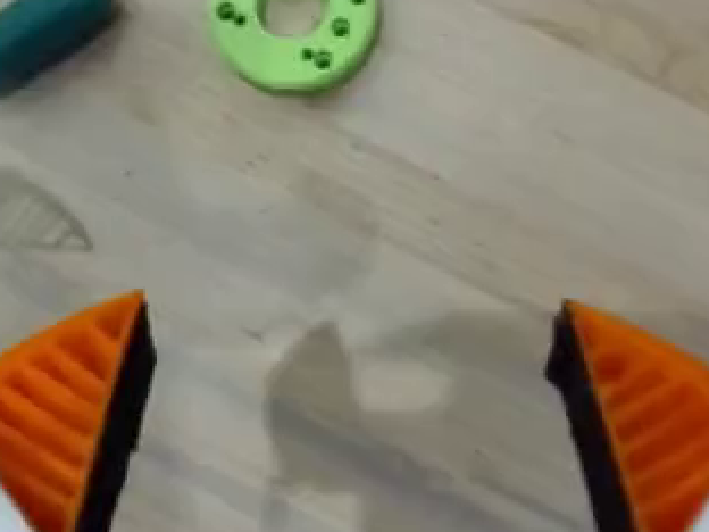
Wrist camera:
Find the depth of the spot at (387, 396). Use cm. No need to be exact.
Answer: 44 cm
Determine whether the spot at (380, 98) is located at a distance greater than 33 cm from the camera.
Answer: yep
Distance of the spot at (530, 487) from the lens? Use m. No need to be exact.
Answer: 0.43 m
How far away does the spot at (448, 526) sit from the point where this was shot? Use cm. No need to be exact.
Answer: 43 cm
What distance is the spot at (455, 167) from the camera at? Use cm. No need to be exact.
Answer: 44 cm
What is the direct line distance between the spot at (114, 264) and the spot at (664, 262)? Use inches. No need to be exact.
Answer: 11 in
